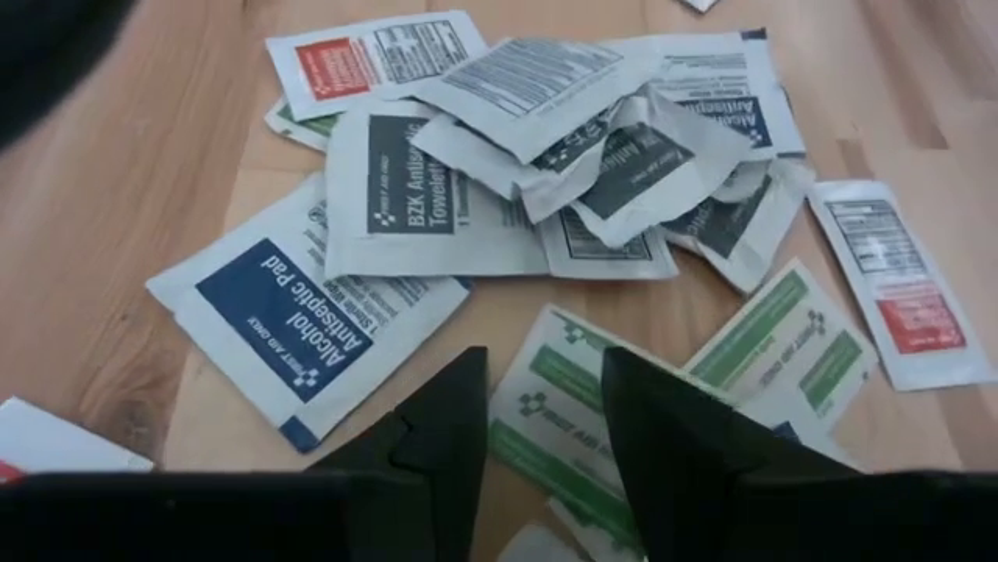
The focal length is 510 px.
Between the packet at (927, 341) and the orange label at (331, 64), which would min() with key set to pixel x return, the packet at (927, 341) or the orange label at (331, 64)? The orange label.
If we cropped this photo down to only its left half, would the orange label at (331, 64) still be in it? Yes.
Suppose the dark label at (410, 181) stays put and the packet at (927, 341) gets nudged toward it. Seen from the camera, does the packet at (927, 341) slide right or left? Left.
